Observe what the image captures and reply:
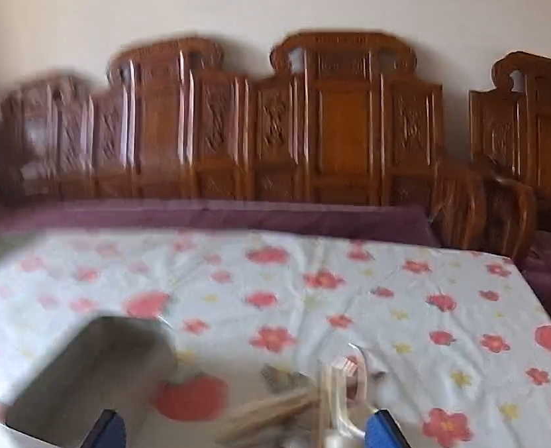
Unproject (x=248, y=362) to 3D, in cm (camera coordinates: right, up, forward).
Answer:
(-3.2, -16.2, 45.9)

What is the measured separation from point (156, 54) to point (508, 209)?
1.37 metres

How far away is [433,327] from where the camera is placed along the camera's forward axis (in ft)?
1.70

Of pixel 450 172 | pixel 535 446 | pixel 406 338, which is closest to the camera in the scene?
pixel 535 446

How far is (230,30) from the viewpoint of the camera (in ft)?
4.83

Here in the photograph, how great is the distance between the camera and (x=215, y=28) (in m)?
1.48

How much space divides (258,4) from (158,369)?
144.3cm

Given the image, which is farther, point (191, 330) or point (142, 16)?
point (142, 16)

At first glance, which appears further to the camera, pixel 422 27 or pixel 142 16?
pixel 142 16

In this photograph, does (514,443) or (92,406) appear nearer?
(514,443)

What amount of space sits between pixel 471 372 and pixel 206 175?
126.6 cm

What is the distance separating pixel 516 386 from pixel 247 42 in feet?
4.75

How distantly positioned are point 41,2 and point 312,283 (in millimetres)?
1951

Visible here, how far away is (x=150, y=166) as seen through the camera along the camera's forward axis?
5.207 ft

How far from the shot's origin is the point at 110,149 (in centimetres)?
162.1

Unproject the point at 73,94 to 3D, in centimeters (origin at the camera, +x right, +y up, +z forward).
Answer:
(-88.8, 63.5, 163.9)

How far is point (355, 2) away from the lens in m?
1.35

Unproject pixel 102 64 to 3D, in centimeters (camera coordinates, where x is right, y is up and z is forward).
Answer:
(-73.3, 74.6, 161.1)

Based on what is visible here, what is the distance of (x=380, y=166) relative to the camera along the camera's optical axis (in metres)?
1.39

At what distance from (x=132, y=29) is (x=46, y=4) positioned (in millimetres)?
561

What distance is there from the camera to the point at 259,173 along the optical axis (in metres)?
1.49

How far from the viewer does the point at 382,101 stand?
4.477 ft

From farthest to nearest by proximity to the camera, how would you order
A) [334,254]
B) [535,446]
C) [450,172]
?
1. [450,172]
2. [334,254]
3. [535,446]
